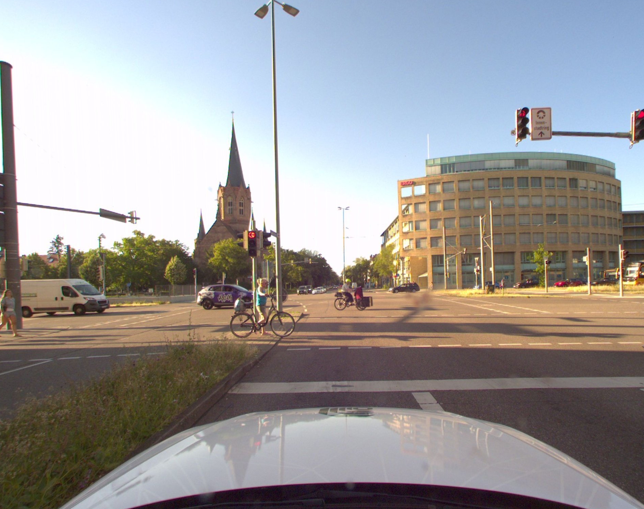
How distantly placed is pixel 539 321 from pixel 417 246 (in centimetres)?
5598

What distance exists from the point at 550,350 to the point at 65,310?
88.1ft

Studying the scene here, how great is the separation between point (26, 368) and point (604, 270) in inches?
3398

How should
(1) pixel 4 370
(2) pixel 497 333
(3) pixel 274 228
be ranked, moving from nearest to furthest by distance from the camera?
(1) pixel 4 370
(2) pixel 497 333
(3) pixel 274 228

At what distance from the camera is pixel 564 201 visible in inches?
2438

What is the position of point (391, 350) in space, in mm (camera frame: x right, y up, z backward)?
(1526, -2065, -6921)

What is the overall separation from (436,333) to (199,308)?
1739 cm

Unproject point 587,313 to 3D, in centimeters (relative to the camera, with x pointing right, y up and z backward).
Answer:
(1088, -236, -1266)

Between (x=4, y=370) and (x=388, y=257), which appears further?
(x=388, y=257)

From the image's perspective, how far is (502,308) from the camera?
50.6 feet

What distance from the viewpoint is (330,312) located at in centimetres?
1593

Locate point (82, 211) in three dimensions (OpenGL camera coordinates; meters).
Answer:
(-13.17, 2.25, -19.43)

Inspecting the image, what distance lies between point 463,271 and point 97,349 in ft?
207

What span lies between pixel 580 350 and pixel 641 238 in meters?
94.1

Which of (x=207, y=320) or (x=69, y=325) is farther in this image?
(x=69, y=325)

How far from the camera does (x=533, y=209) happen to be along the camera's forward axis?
61044 millimetres

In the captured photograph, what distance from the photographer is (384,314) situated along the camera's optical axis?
1415 centimetres

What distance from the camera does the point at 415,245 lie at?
65.4 meters

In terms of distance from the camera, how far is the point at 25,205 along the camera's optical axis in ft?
53.8

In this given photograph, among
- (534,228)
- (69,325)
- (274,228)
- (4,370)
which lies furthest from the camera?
(534,228)

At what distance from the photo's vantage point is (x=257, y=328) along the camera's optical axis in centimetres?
937

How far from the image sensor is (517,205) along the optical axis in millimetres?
61147

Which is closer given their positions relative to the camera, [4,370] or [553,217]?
[4,370]
